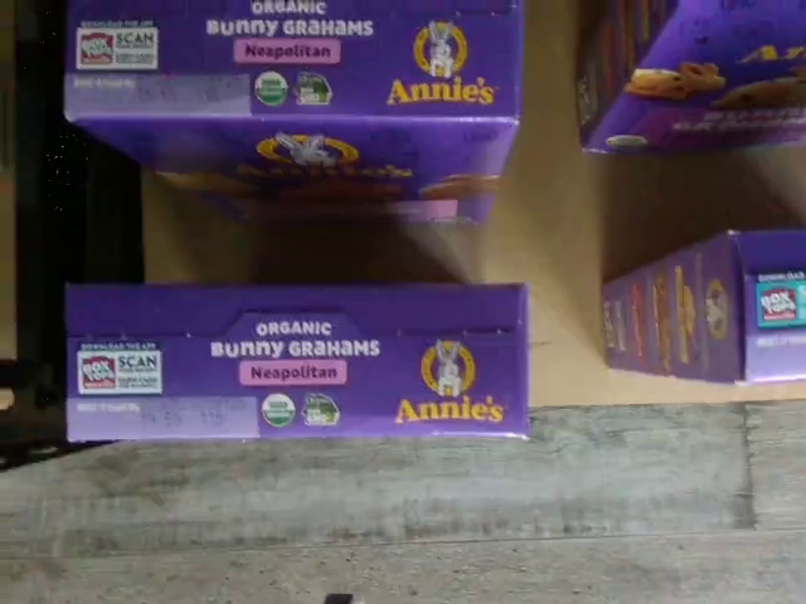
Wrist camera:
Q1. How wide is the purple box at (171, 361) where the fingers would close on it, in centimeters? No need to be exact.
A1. roughly 4 cm

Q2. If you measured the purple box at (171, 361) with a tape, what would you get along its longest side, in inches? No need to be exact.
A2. roughly 5 in

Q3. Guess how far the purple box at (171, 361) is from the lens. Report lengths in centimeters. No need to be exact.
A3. roughly 22 cm

